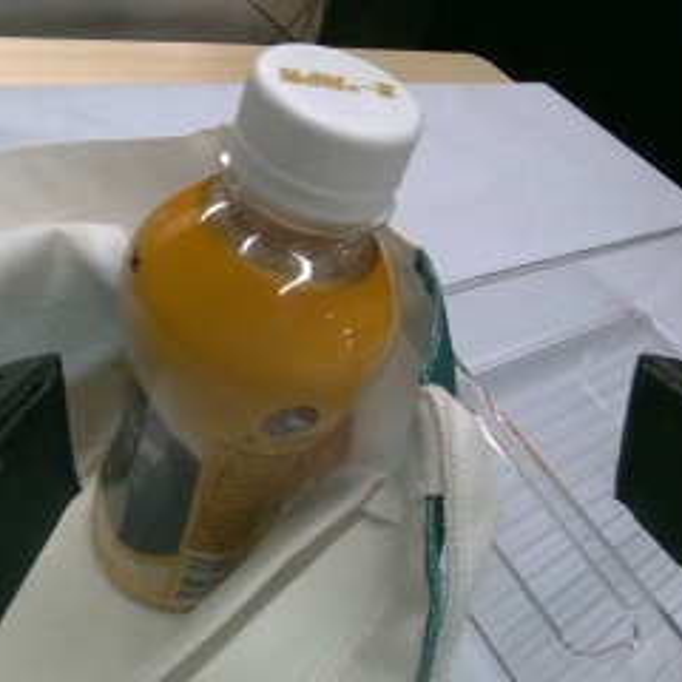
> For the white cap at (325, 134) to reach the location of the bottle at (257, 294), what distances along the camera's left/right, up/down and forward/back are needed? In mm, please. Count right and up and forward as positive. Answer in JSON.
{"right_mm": -10, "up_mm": -22, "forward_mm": 16}
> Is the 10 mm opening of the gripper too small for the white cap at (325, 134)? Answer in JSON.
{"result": true}
